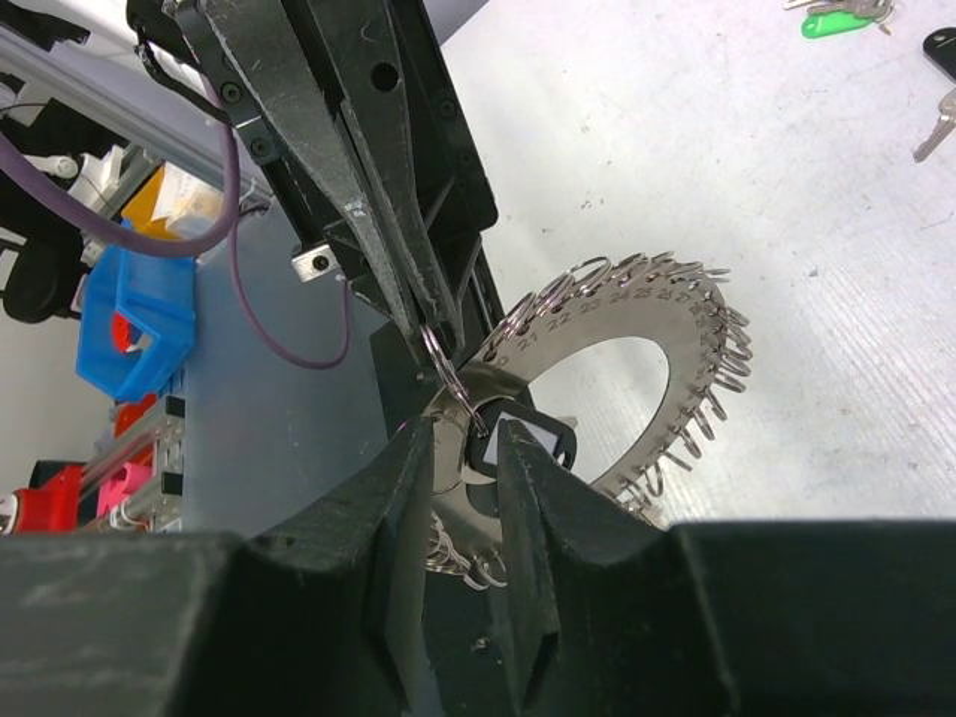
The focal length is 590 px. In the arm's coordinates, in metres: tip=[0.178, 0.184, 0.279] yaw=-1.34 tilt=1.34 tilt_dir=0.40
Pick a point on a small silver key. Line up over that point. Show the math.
Small silver key: at (931, 145)
Going straight down, the gripper lands at: (741, 540)
Error right in the picture ~ 0.156 m
Error up in the picture ~ 0.225 m
Picture right, in the arm's axes = (cos(yaw), sin(yaw)) = (cos(-1.34), sin(-1.34)) = (0.229, -0.973)
Picture up, in the arm's axes = (-sin(yaw), cos(yaw)) = (0.973, 0.229)
Move = error right * picture right + error up * picture up = 0.156 * (0.229, -0.973) + 0.225 * (0.973, 0.229) = (0.255, -0.100) m
New position = tip + move = (0.178, 0.184) + (0.255, -0.100) = (0.433, 0.084) m
Length of the move = sqrt(0.255**2 + (-0.100)**2) = 0.274 m
Lined up before the move (within 0.02 m)? 0.274 >= 0.02, so no
